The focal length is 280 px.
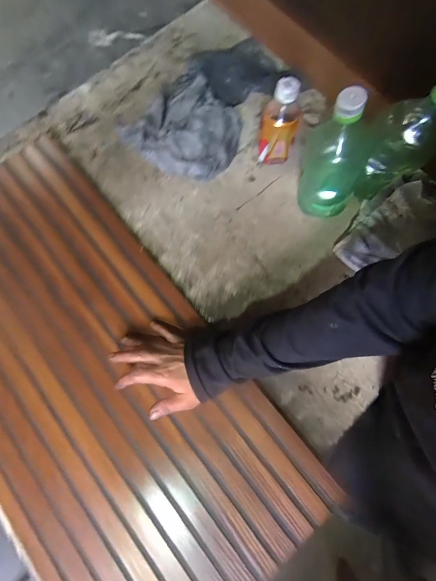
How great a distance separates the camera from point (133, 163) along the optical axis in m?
0.516

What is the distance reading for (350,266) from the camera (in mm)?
465

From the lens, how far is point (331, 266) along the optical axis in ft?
1.555

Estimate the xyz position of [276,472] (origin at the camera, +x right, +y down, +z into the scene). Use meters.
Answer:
(0.080, 0.252, 0.390)

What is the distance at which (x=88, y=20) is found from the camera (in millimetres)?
1544

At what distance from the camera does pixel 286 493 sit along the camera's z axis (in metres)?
0.382

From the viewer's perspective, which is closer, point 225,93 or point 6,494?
point 6,494

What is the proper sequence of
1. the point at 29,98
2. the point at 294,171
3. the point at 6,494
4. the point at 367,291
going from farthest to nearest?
the point at 29,98, the point at 294,171, the point at 6,494, the point at 367,291

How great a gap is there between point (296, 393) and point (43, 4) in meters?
2.115

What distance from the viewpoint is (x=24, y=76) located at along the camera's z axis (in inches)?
62.72

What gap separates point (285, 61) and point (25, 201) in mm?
545

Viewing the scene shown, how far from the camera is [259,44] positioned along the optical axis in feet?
1.837

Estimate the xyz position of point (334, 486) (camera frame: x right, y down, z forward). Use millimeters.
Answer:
(158, 266, 384)

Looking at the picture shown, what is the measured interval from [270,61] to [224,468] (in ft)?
2.393

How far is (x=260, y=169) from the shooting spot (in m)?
0.521

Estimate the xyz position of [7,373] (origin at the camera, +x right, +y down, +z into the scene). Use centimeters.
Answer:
(-31.7, 12.4, 42.3)

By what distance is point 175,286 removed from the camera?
0.462m

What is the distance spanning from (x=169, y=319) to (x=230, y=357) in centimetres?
13.1

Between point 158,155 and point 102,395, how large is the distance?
0.404 metres

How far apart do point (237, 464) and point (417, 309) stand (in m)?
0.304

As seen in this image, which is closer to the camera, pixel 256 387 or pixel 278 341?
pixel 278 341

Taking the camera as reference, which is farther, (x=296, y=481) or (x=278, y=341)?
(x=296, y=481)

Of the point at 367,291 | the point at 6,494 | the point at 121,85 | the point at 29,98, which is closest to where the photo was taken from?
the point at 367,291
